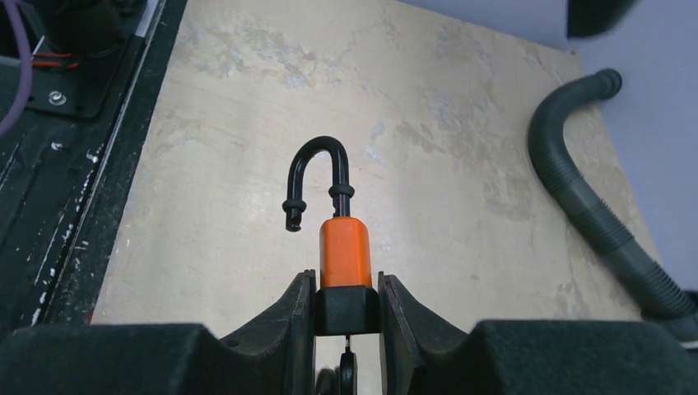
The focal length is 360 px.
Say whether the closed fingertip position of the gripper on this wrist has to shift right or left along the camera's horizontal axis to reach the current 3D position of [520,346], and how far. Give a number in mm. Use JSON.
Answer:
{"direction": "right", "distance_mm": 17}

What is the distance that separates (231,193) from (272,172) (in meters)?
0.051

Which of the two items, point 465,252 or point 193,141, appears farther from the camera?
point 465,252

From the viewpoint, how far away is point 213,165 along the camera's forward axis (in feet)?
1.240

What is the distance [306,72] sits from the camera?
18.74 inches

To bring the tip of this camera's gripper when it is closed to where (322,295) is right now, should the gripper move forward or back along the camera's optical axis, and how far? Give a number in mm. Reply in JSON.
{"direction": "back", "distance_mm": 24}

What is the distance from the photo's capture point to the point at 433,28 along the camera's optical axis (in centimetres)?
60.9

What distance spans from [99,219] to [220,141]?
13.8 cm

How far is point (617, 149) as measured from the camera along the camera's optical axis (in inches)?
24.29

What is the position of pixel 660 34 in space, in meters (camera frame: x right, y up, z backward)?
(0.505, 0.275, -0.584)

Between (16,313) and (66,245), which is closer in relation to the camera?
(16,313)

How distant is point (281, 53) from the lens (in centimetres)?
47.8

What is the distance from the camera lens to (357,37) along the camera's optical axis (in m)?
0.538

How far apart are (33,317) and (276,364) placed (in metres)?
0.325

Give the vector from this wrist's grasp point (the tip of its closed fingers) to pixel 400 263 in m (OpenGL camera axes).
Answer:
(0.052, -0.032, -0.247)

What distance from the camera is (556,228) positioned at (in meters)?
0.490

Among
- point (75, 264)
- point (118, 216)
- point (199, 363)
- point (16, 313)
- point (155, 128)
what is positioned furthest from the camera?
point (155, 128)

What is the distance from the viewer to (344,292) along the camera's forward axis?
0.400 feet

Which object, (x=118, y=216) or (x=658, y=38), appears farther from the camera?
(x=658, y=38)

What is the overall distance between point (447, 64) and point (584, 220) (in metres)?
0.310

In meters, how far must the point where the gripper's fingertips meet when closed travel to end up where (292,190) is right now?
0.050

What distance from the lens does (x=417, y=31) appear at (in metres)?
0.591

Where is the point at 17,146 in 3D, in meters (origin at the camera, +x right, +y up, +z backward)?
(-0.306, 0.050, -0.320)

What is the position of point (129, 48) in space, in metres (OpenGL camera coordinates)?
(-0.257, 0.175, -0.403)

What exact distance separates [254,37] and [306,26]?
8.3cm

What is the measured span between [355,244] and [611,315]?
1.570 ft

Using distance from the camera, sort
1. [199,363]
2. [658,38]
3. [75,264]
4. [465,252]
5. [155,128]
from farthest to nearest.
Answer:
[658,38] → [465,252] → [155,128] → [75,264] → [199,363]
